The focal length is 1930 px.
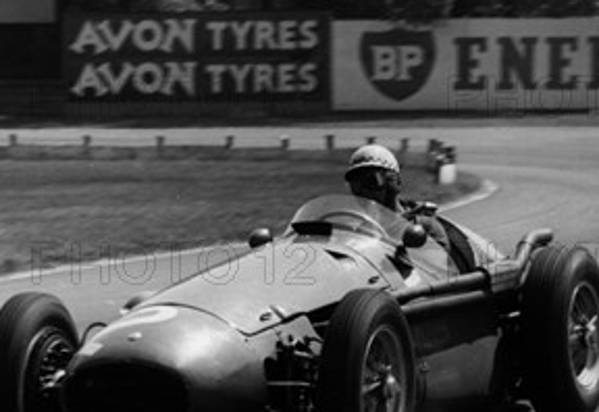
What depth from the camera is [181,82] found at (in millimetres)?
42296

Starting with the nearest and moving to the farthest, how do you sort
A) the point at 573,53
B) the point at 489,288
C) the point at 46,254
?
the point at 489,288
the point at 46,254
the point at 573,53

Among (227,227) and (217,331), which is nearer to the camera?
(217,331)

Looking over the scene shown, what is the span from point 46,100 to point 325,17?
7940mm

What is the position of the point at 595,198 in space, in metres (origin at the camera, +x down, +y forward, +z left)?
(-0.09, 22.55, -3.45)

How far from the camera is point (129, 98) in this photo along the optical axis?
42.7m

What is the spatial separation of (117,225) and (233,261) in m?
12.3

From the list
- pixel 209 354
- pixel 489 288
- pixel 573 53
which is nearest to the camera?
pixel 209 354

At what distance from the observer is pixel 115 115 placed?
42.9 meters

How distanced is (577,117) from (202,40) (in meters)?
8.44

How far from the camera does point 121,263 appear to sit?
1767 cm

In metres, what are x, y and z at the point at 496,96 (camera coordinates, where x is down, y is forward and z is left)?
(-2.34, 41.44, -4.22)

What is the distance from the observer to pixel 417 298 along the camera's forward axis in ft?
29.6

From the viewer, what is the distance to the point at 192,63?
4217 centimetres

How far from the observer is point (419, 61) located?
41.6 m

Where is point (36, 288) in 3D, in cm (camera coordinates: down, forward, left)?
(68, 1583, 217)

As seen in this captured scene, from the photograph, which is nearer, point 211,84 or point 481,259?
point 481,259

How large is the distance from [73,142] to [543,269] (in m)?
26.8

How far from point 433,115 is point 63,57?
879cm

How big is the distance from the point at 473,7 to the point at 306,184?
22061 millimetres

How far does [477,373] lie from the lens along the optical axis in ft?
31.0

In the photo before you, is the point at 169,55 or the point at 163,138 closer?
the point at 163,138

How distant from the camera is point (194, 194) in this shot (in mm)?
24971
